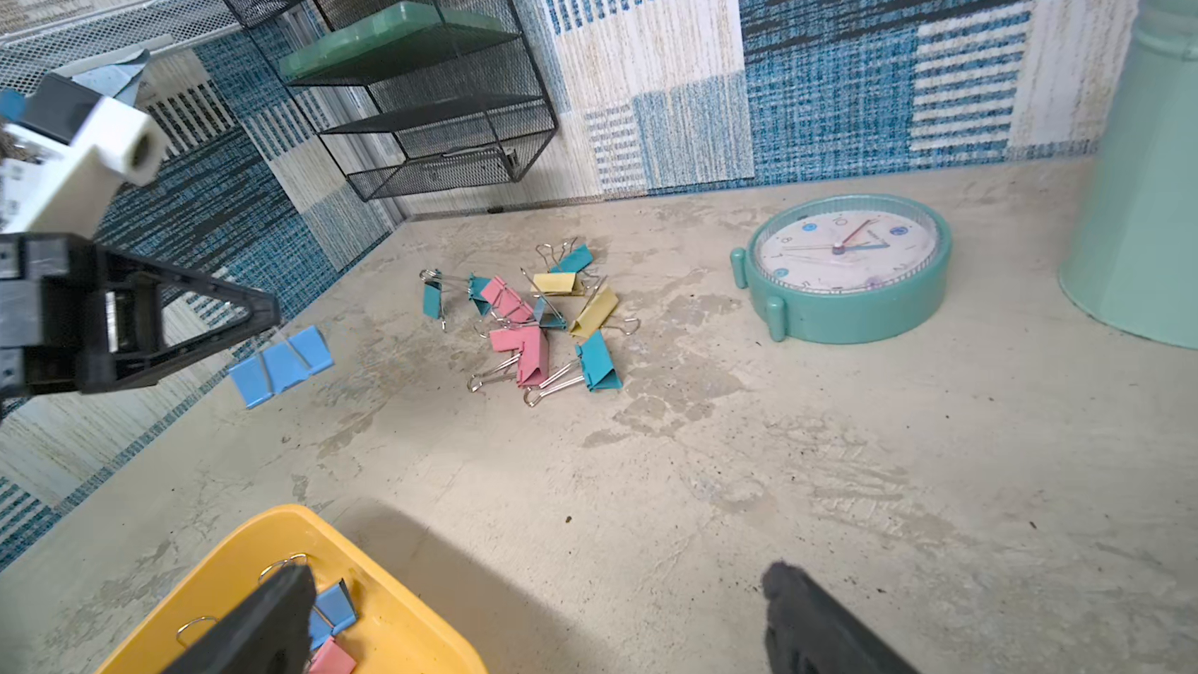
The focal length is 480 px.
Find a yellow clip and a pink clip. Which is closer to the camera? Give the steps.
Yellow clip: at (599, 307), depth ~ 44.9 cm
Pink clip: at (330, 667), depth ~ 27.6 cm
Compare the depths: 27.6 < 44.9
Answer: pink clip
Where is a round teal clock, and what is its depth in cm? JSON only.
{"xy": [839, 266], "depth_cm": 33.7}
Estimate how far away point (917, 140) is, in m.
0.458
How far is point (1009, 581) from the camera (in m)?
0.206
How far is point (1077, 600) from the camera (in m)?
0.194
